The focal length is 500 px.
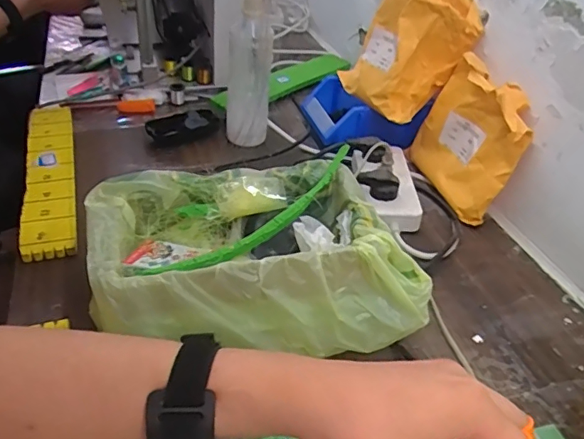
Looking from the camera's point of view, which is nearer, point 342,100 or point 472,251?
point 472,251

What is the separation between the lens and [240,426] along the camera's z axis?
0.875ft

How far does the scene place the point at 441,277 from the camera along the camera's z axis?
0.57 meters

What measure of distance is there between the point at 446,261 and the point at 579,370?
6.52 inches

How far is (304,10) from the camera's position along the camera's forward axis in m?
1.20

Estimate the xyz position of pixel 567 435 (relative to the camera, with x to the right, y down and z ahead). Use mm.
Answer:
(234, 183, 441)

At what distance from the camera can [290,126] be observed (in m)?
0.84

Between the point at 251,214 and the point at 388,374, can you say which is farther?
the point at 251,214

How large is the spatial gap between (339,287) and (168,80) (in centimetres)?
56.1

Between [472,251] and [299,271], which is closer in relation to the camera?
[299,271]

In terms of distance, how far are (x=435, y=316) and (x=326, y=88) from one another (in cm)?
41.9

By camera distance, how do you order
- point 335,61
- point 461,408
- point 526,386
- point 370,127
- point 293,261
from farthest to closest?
point 335,61 → point 370,127 → point 526,386 → point 293,261 → point 461,408

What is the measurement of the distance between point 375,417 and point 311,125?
0.58 m

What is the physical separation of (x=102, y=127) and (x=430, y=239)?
54.4 centimetres

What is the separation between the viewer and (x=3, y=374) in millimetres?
257

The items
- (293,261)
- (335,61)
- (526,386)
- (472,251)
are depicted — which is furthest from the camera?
(335,61)

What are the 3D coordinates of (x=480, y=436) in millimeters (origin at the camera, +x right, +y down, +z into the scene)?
(95, 110, 260)

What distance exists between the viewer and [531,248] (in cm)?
63.5

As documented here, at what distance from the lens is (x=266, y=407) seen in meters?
0.26

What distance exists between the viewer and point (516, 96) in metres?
0.59

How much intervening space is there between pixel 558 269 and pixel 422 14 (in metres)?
0.36

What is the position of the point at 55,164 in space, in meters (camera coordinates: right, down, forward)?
(-0.324, -0.075, 0.672)

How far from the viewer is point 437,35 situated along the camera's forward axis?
667mm
